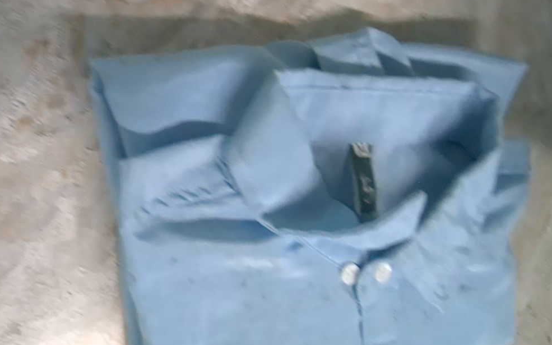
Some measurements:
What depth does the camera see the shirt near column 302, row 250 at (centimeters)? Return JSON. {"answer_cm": 20.3}
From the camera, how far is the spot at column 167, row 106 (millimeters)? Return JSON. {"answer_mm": 169}
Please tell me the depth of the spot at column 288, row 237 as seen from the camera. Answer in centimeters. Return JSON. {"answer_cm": 19.4}
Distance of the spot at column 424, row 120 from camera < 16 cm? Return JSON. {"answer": false}
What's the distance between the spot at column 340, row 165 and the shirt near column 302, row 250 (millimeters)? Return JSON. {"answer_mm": 51}
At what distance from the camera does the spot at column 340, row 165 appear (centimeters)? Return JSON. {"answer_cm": 22.3}
